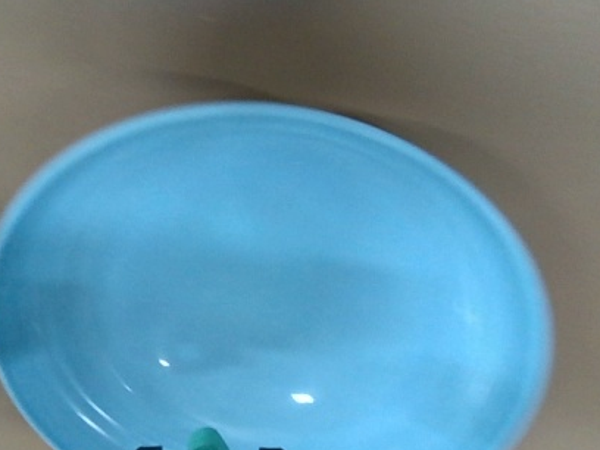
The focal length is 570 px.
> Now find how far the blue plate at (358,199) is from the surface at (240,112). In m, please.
The actual distance between the surface at (240,112) and the blue plate at (358,199) is close to 0.051 m.
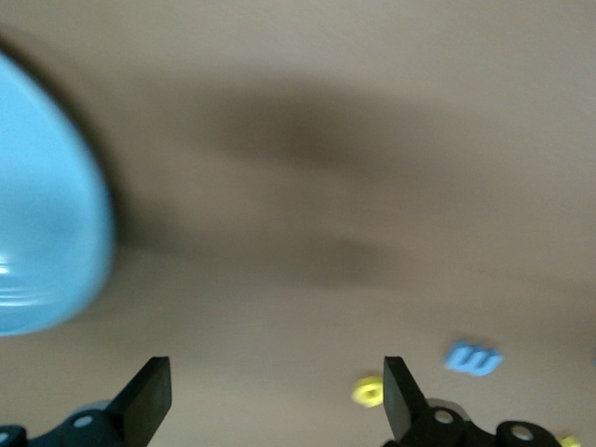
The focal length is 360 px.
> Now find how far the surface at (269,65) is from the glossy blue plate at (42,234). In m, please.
The actual distance between the glossy blue plate at (42,234) and the surface at (269,65) is close to 0.173 m.
